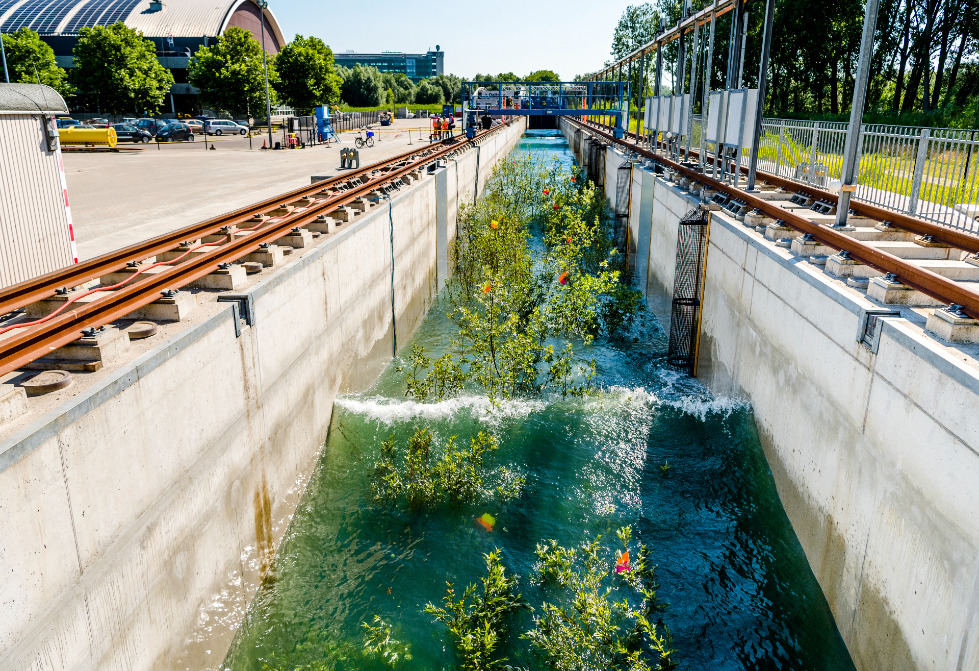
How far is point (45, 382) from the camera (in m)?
4.102
